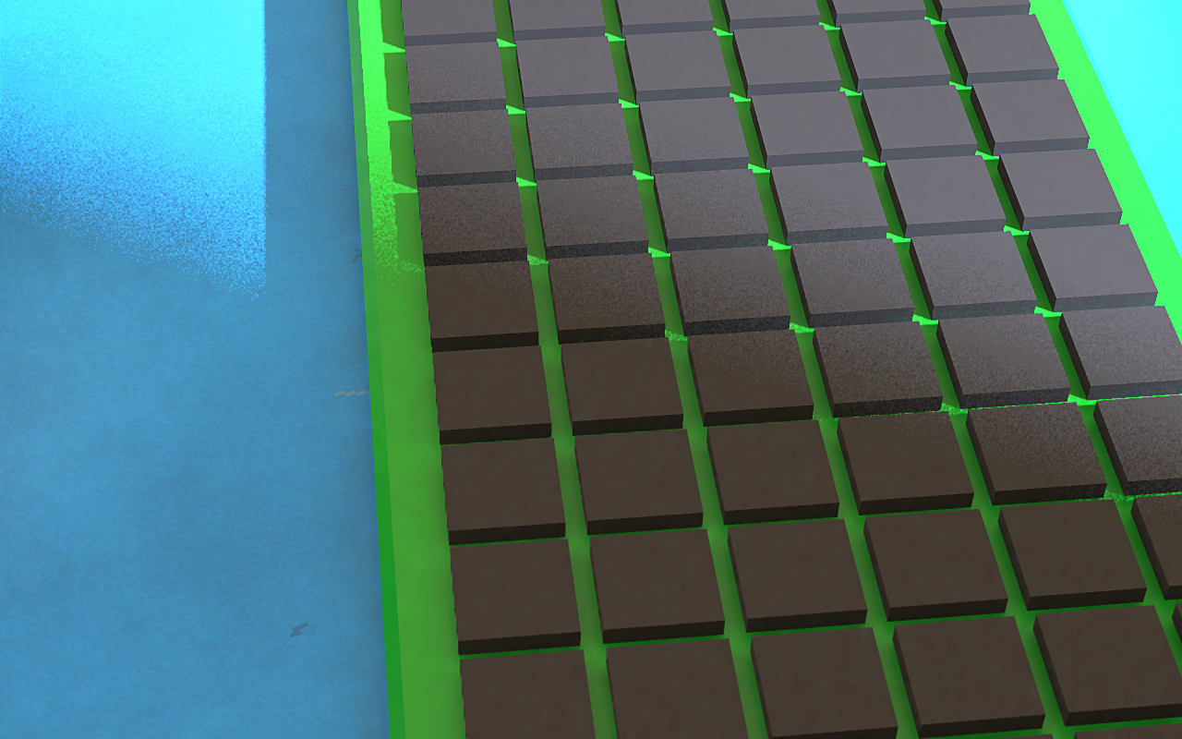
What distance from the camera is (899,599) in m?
0.288

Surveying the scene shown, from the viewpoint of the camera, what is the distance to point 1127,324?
12.89 inches

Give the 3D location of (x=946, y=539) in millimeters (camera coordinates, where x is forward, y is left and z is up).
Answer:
(296, -48, -23)

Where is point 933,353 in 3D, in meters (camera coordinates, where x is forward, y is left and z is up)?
(0.326, -0.051, 0.002)

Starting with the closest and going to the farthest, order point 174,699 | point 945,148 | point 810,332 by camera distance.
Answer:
point 174,699
point 810,332
point 945,148

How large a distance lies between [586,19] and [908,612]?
0.138m

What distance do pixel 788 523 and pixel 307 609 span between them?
0.225ft

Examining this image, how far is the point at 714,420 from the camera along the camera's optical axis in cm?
31.4

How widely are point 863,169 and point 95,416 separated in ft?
0.419

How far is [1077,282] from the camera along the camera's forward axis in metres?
0.334

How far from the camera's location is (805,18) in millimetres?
383

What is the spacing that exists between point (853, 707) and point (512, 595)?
0.154 ft

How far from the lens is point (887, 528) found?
0.975 feet

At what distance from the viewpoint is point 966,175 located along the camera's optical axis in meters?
0.352

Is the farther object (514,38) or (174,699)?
(514,38)

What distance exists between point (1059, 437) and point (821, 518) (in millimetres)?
37

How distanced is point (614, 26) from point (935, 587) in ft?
0.449

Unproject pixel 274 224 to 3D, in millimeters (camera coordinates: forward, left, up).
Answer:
(366, 53, 24)

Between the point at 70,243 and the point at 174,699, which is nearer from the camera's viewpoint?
the point at 174,699

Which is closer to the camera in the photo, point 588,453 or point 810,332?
point 588,453

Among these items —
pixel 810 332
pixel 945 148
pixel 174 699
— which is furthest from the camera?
pixel 945 148

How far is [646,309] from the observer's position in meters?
0.328

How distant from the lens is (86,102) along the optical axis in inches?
15.31
